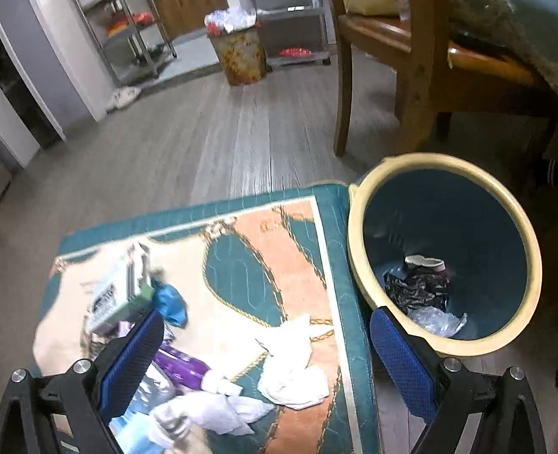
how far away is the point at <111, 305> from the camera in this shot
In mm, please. 238
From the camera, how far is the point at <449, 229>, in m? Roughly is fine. 0.36
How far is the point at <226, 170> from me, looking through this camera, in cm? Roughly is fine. 76
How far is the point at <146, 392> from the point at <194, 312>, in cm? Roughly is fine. 11
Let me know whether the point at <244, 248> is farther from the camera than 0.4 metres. no
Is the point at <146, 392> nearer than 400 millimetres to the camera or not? yes
